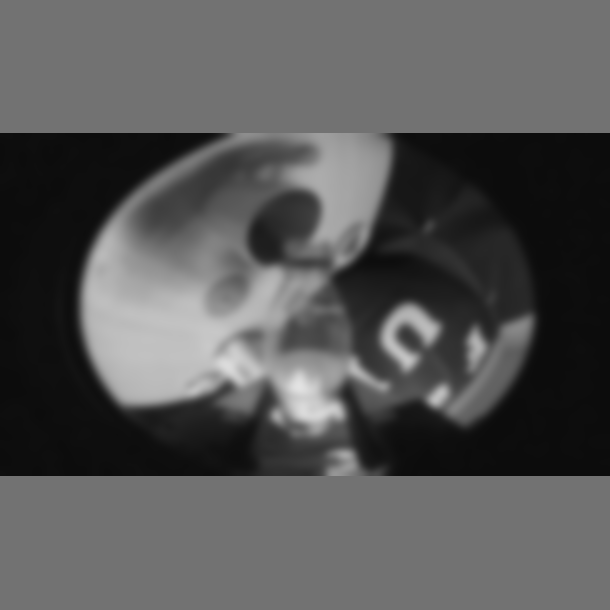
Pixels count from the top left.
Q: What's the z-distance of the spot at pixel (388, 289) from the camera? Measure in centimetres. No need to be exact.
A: The spot at pixel (388, 289) has a depth from the camera of 67 centimeters.
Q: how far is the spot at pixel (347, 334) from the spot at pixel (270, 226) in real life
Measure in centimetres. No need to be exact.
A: The Euclidean distance from the spot at pixel (270, 226) to the spot at pixel (347, 334) measures 16 centimeters.
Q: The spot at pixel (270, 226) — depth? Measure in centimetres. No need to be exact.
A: In this image, the depth of the spot at pixel (270, 226) is roughly 15 centimeters.
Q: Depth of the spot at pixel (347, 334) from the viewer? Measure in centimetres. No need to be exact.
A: The scene depth at the spot at pixel (347, 334) is 10 centimeters.
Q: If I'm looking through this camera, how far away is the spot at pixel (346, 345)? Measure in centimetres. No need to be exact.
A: The spot at pixel (346, 345) is at a depth of 10 centimeters.
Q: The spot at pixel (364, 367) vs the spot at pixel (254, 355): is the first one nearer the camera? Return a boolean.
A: false
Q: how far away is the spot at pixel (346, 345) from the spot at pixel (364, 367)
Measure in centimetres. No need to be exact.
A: Straight-line distance, the spot at pixel (364, 367) to the spot at pixel (346, 345): 61 centimeters.
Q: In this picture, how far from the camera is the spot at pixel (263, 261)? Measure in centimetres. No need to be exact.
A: The spot at pixel (263, 261) appears at a camera distance of 12 centimeters.
